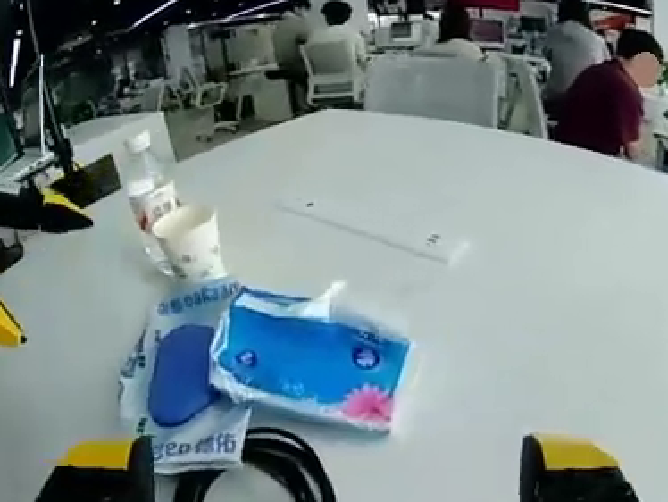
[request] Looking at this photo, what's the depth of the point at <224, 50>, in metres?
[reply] 5.104 metres
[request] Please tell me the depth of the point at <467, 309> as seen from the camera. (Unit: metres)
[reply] 0.348 metres
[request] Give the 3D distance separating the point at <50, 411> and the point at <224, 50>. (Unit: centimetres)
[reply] 600.9 centimetres
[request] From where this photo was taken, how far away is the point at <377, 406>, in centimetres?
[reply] 24.8 centimetres
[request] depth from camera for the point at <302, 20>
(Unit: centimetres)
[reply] 323.8 centimetres
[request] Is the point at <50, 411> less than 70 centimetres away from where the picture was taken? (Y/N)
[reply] Y
